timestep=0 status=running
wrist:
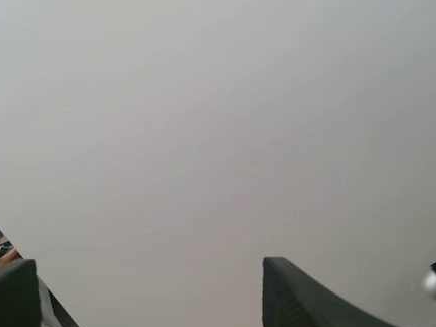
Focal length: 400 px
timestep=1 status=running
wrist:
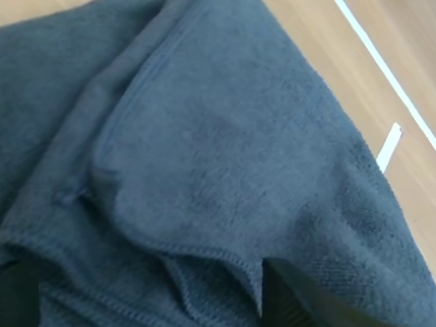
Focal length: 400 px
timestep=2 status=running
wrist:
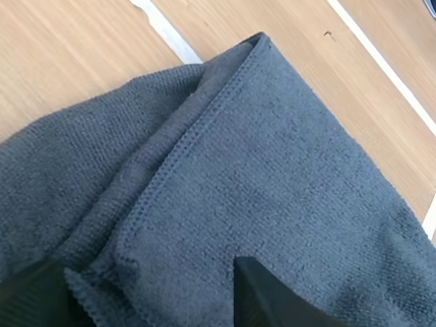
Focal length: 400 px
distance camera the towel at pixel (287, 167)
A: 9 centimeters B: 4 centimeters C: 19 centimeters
C: 19 centimeters
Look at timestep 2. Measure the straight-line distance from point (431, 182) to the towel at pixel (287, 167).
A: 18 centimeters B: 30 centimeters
A: 18 centimeters
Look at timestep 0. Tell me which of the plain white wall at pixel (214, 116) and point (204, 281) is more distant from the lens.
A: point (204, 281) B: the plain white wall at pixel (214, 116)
A: point (204, 281)
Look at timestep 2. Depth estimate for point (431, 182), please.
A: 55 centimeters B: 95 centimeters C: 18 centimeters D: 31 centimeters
D: 31 centimeters
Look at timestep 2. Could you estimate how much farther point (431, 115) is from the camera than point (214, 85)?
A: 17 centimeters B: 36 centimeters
A: 17 centimeters
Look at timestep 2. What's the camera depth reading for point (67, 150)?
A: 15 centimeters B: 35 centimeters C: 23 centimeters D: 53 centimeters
A: 15 centimeters
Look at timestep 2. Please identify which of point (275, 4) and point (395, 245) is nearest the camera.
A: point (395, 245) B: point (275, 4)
A: point (395, 245)
